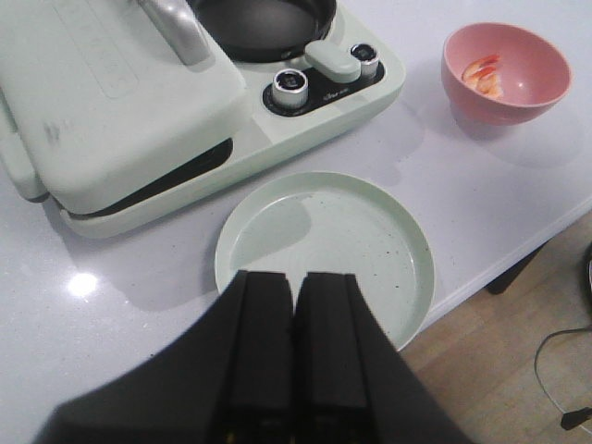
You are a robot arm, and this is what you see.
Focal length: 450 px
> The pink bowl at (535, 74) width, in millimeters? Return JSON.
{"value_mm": 135}
